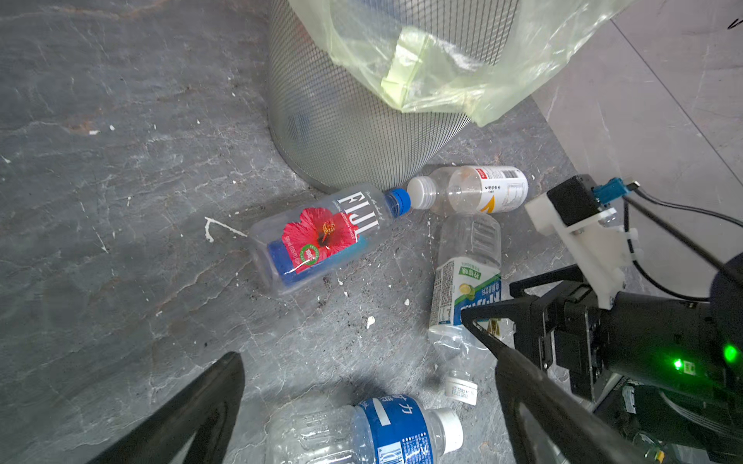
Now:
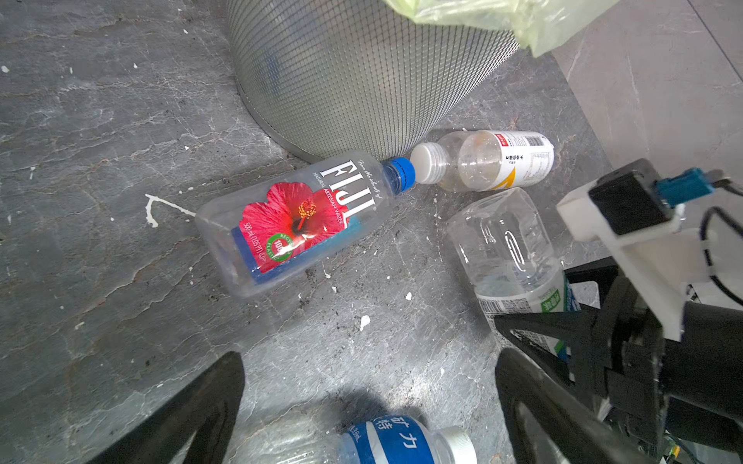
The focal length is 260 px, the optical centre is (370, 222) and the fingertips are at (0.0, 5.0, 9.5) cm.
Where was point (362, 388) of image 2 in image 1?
[369, 376]
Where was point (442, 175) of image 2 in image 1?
[433, 202]
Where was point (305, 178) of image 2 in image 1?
[325, 204]
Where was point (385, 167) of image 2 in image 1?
[386, 196]
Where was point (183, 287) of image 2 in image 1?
[231, 287]
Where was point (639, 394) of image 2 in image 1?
[575, 350]
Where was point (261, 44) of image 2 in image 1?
[295, 108]
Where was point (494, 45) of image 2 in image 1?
[455, 118]
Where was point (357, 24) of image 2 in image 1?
[365, 99]
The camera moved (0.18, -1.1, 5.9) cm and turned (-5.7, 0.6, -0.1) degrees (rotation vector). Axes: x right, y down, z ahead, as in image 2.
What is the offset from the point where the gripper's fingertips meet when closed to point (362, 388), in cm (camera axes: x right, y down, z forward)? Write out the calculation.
In image 1: (369, 376)
Lens distortion: small
With the camera's turn undone = (369, 376) rotated by (5.7, -0.6, 0.1) degrees = (366, 343)
Disparity in y = 343 - 388 = -45 px
Pixels from centre = 343 - 222 = 121 px
Depth = (focal length · move down - pixels from centre · move ahead) / disparity = (260 · (-1.1) - 121 · 5.9) / (-45) = (-286 - 713.9) / (-45) = -999.9 / (-45) = 22.2 cm
Right of the camera ≈ -0.7 cm
Down from the camera ≈ 13.3 cm
From the fingertips = (right, down, depth) - fingertips = (-0.7, 13.3, 22.2) - (0.0, 5.0, 9.5) = (-0.7, 8.3, 12.7) cm
If I closed now, would that point be between the fingertips? no
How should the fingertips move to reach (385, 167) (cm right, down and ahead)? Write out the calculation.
In image 1: (386, 196)
Lens distortion: small
With the camera's turn undone = (386, 196) rotated by (5.7, -0.6, 0.1) degrees = (384, 170)
Disparity in y = 170 - 167 = 3 px, too small to triangulate
Depth by eye ≈ 24.0 cm
Right of the camera ≈ 1.3 cm
Down from the camera ≈ -4.8 cm
From the fingertips = (right, down, depth) - fingertips = (1.3, -4.8, 24.0) - (0.0, 5.0, 9.5) = (1.3, -9.8, 14.5) cm
If I closed now, would that point be between the fingertips? no
